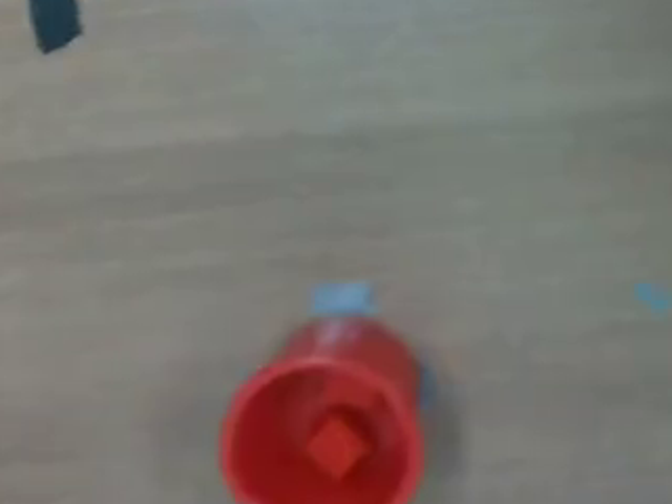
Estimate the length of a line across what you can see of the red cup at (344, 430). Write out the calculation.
Actual span: about 9.3 cm
Endpoints: (223, 430), (421, 430)
Span in pixels = 421 - 223 = 198 px
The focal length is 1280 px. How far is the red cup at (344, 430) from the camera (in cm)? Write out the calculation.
Distance from the camera = focal length * actual span / span in pixels = 1280 * 9.3 / 198 = 60.1 cm
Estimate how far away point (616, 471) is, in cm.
68.1
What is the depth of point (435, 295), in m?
0.663
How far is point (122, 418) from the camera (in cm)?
68.5
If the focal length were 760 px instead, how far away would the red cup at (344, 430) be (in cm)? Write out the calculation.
Distance from the camera = focal length * actual span / span in pixels = 760 * 9.3 / 198 = 35.7 cm
